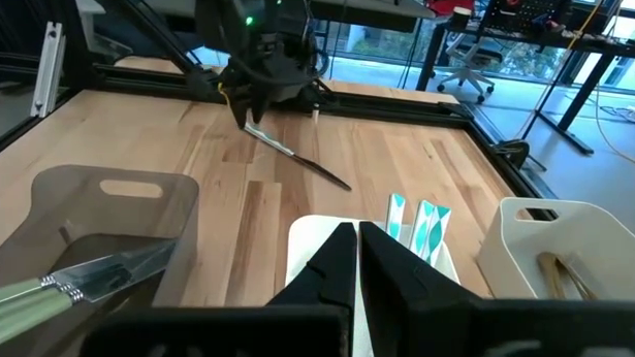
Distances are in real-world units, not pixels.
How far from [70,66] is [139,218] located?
396 millimetres

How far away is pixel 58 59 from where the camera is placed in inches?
20.83

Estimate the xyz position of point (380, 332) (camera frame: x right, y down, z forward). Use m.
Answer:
(0.014, 0.035, 0.075)

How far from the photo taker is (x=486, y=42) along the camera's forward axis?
2.958 m

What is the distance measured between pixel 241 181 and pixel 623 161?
330.0 centimetres

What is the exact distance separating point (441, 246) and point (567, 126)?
334.3 cm

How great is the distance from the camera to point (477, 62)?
308.1cm

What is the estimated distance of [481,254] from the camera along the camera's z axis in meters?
0.380

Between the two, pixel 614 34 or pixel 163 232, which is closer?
pixel 163 232

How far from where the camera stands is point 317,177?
1.581ft

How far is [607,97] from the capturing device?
11.351 ft

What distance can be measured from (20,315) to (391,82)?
10.486ft

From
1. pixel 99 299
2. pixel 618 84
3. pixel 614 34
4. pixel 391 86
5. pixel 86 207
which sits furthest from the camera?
pixel 618 84

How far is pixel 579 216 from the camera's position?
36.6 cm

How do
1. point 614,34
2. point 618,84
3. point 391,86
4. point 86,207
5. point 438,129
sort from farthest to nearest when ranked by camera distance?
point 618,84 > point 391,86 > point 614,34 > point 438,129 > point 86,207

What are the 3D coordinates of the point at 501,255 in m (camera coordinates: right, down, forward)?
(0.188, 0.079, 0.336)

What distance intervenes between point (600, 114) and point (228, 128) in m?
4.067

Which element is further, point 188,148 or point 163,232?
point 188,148

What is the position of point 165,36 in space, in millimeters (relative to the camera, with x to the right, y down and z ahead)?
(-250, -234, 555)

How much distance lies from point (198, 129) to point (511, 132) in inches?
112.76

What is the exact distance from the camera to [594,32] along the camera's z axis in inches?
83.19

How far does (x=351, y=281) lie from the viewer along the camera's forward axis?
0.066m

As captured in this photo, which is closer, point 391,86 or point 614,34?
point 614,34
